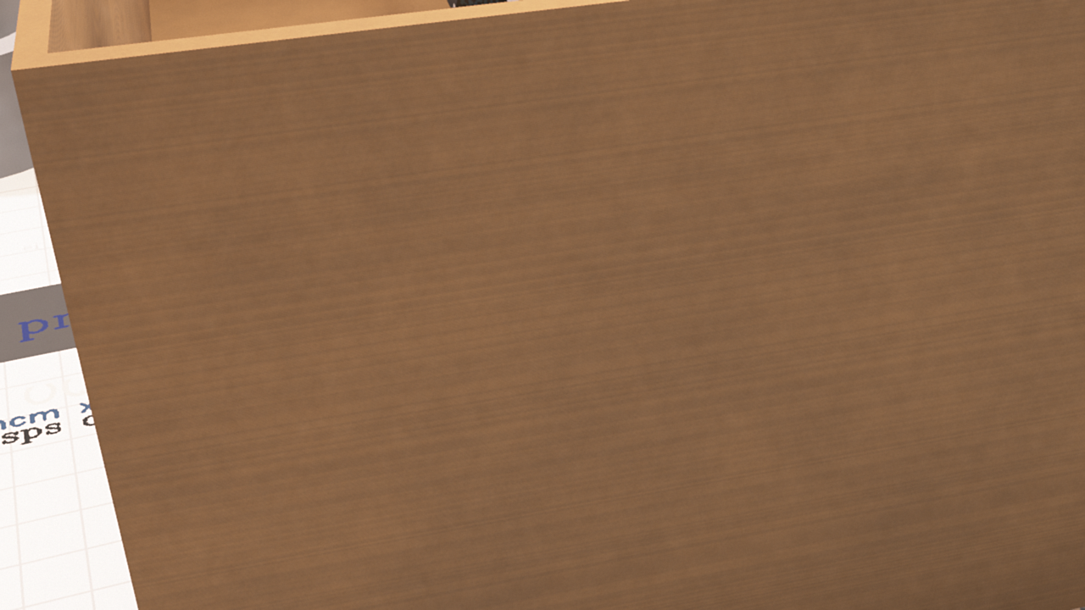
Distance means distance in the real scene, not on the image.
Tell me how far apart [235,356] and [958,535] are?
172mm

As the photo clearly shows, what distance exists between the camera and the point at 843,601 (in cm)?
33.4

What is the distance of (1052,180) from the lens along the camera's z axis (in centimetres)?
28.4

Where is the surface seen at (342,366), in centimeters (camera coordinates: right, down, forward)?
(-3.7, 1.1, 26.6)

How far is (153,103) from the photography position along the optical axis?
0.757 ft

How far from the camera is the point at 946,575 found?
1.110 feet

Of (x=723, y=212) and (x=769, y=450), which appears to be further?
(x=769, y=450)

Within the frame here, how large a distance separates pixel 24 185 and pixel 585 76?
0.371 m

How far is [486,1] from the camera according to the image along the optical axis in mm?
651

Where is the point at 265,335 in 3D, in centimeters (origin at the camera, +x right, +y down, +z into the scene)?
(-4.9, 0.5, 25.8)

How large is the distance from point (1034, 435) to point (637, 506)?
9.2 cm

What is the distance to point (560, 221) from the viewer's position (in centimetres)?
26.1

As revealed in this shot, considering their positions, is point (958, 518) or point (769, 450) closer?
point (769, 450)

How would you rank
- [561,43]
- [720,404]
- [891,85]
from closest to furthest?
[561,43], [891,85], [720,404]

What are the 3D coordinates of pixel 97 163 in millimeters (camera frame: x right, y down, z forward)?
(-71, -23, 234)

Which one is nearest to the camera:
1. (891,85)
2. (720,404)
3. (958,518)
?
(891,85)

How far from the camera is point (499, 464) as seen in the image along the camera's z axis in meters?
0.287

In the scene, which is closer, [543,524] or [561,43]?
[561,43]

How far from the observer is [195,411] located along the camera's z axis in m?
0.263

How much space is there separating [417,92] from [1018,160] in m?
0.119

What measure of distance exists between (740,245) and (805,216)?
1.3cm

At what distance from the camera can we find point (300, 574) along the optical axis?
0.950 feet
